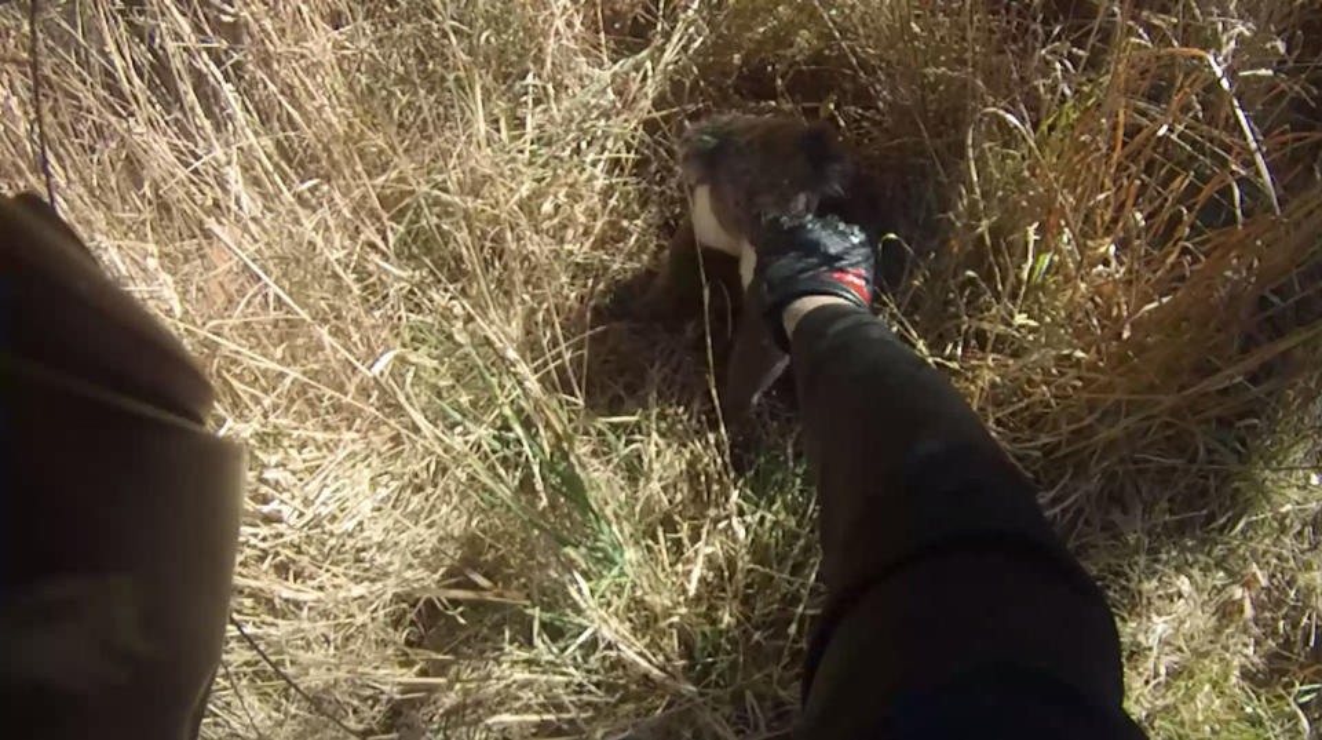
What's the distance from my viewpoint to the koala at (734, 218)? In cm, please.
144.8 cm
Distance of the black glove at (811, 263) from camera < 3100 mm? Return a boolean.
true
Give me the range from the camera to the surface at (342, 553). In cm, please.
149.5 cm
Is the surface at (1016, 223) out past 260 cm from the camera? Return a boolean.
false
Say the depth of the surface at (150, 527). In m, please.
0.760 m
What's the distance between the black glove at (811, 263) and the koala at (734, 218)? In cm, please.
9.8 cm
